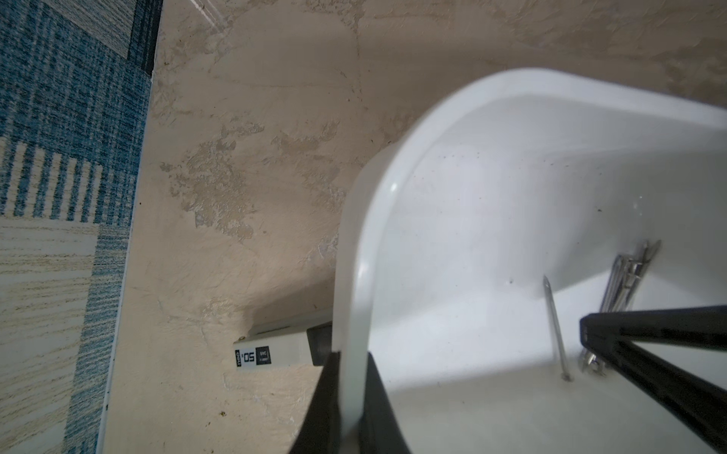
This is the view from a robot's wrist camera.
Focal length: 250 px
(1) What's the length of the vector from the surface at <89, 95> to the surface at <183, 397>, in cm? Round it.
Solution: ~35cm
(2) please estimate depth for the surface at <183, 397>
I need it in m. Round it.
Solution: ~0.27m
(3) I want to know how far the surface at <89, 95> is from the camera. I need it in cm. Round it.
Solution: ~31cm
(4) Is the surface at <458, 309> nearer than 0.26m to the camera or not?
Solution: Yes
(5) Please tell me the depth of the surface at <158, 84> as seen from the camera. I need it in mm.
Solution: ~317mm
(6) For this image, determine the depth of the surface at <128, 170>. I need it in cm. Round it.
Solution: ~35cm
